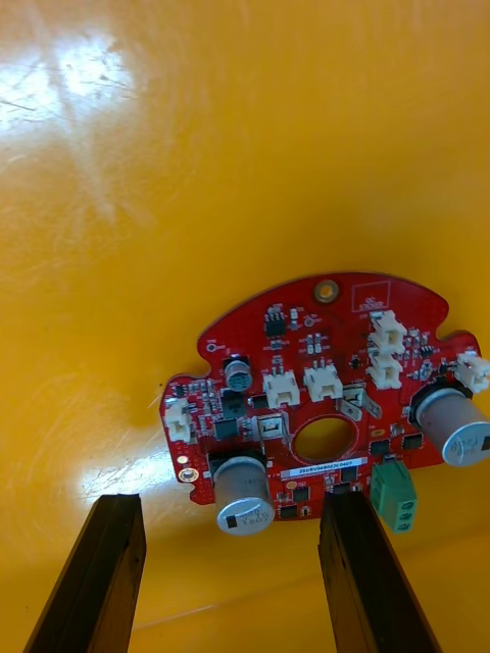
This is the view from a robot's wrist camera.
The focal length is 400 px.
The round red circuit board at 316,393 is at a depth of 10.1 centimeters.
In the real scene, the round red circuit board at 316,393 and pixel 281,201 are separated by 5.0 centimeters, point to point.
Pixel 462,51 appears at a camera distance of 9.7 centimeters.
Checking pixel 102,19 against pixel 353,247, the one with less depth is pixel 102,19.
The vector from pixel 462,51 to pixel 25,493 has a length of 17.3 centimeters.
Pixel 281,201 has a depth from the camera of 10.4 centimeters.
